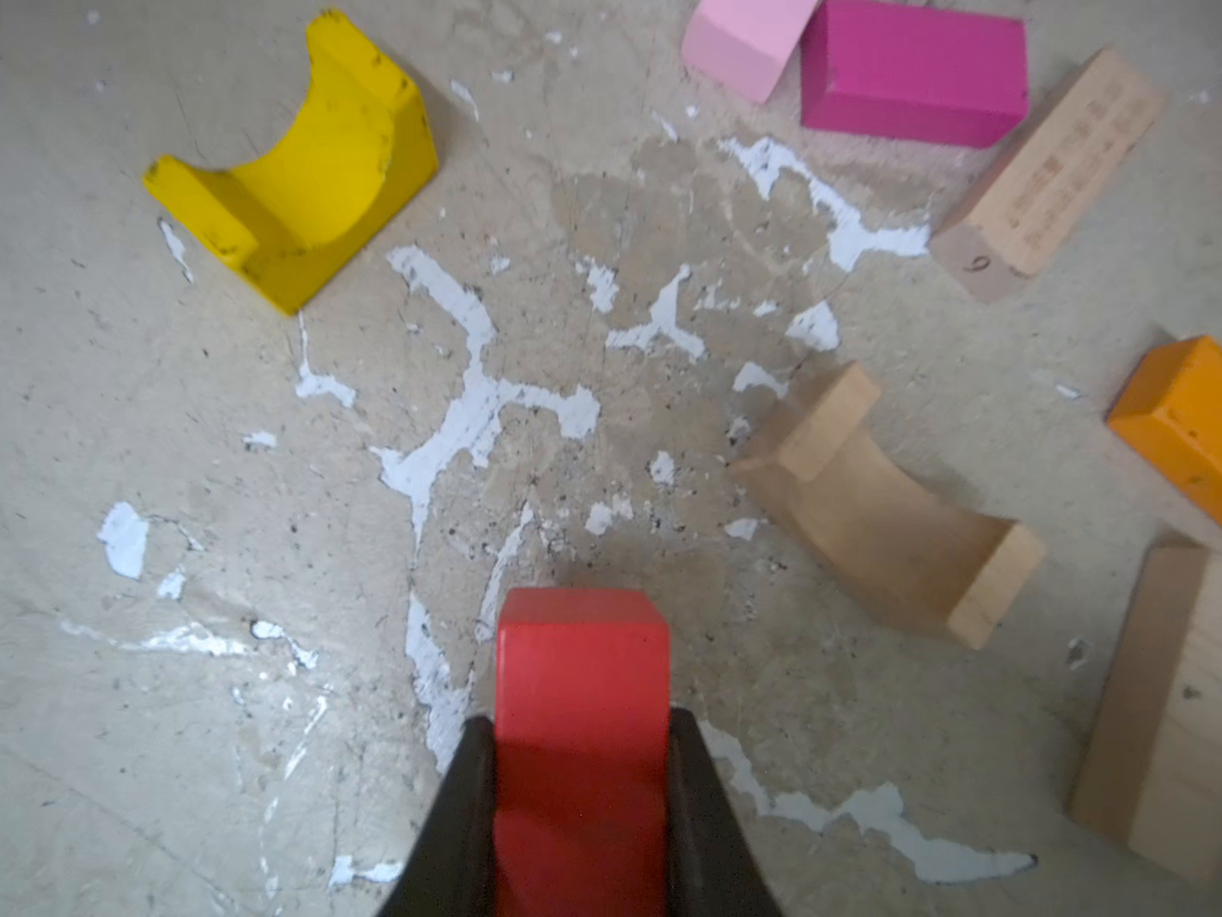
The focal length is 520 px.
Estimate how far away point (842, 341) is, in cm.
15.0
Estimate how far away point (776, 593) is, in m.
0.139
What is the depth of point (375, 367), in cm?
13.9
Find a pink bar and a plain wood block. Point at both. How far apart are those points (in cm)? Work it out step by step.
Pink bar: at (741, 40), depth ≈ 14.3 cm
Plain wood block: at (1010, 224), depth ≈ 14.3 cm
Difference in the image plane ≈ 8.9 cm
Depth difference = 14.3 - 14.3 = 0.0 cm
Total distance = √(difference in the image plane² + depth difference²) = √(8.9² + 0.0²) = 8.9 cm
